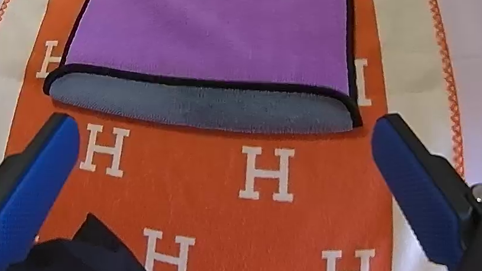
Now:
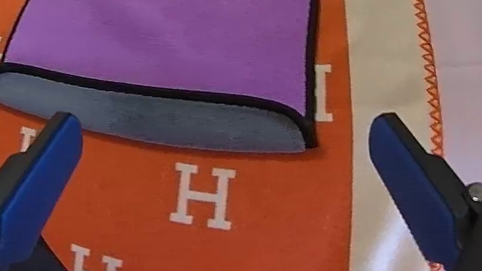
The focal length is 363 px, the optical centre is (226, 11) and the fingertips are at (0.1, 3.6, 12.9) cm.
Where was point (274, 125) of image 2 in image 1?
[327, 108]
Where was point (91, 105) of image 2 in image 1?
[161, 98]
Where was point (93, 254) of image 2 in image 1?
[166, 235]
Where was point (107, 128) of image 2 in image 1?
[178, 119]
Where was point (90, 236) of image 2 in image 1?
[163, 219]
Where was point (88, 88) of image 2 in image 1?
[156, 84]
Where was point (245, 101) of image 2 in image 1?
[302, 89]
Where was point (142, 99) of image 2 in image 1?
[208, 91]
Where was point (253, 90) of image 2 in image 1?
[307, 80]
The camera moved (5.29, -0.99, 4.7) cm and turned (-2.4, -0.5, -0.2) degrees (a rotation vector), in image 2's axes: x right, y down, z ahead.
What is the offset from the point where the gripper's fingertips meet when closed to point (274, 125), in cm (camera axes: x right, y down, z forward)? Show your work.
Same point in image 1: (327, 108)
Lens distortion: too large to triangulate
Depth by eye: about 24.0 cm
Right of the camera: about 3.3 cm
Down from the camera: about 7.8 cm
From the fingertips = (right, down, depth) - fingertips = (3.3, 7.8, 24.0) - (0.1, 3.6, 12.9) = (3.2, 4.2, 11.1) cm
Between the fingers? no
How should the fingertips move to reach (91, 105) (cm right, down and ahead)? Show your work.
Same point in image 1: (161, 98)
Lens distortion: too large to triangulate
Depth by eye: about 26.9 cm
Right of the camera: about -10.7 cm
Down from the camera: about 7.4 cm
From the fingertips = (right, down, depth) - fingertips = (-10.7, 7.4, 26.9) - (0.1, 3.6, 12.9) = (-10.8, 3.8, 14.0) cm
Between the fingers? no
